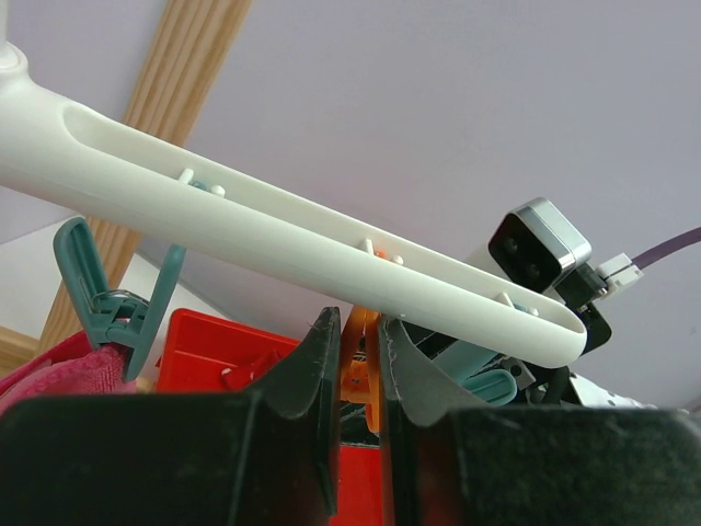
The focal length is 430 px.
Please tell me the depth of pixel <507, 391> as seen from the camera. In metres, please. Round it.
0.18 metres
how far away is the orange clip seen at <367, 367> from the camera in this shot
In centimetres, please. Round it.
13 centimetres
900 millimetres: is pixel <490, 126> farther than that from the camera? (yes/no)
no
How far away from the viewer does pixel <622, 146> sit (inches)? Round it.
23 inches
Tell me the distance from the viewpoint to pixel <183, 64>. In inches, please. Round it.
12 inches
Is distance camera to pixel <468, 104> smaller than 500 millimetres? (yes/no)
no
